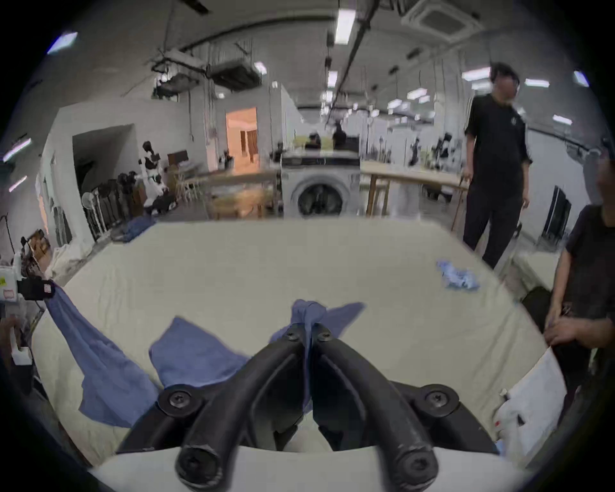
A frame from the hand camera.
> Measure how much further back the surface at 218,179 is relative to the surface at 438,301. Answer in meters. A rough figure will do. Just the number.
1.0
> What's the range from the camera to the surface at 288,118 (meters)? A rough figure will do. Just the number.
5.8
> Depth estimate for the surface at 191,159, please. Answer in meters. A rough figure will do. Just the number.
4.8
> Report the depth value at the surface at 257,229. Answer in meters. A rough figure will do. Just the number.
0.8
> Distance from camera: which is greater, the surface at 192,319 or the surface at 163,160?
surface at 163,160
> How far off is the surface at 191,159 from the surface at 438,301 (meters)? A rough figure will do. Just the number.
6.8
